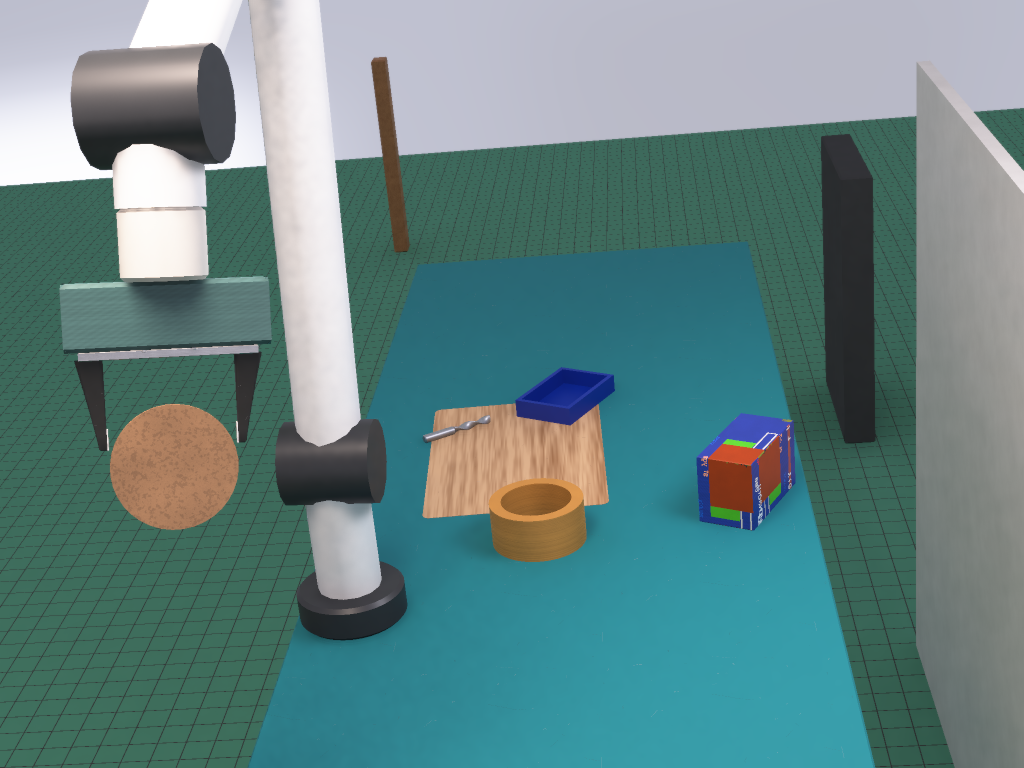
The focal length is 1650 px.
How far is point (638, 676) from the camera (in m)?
1.518
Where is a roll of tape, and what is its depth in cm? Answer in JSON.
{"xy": [539, 530], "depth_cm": 172.2}
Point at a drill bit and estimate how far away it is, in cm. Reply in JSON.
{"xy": [454, 429], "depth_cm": 205.2}
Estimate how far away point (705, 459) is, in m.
1.751
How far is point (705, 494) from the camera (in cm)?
176.8
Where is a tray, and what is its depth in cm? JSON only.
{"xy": [565, 396], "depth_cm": 212.9}
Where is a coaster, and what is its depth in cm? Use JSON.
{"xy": [174, 466], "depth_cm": 117.7}
